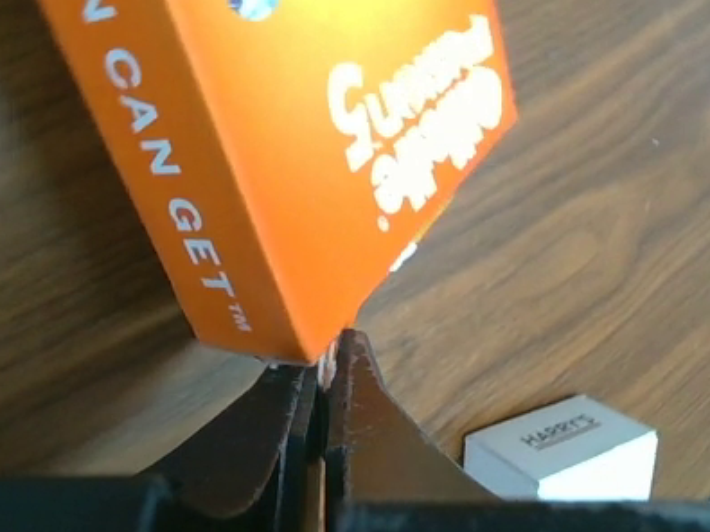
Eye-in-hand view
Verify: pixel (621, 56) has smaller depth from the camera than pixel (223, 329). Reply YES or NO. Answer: NO
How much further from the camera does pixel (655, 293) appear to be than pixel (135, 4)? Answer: 0.183 metres
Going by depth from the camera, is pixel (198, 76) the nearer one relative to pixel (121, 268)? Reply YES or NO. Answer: YES
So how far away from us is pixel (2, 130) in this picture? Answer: 0.134 metres
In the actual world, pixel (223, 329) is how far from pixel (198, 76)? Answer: 0.043 metres
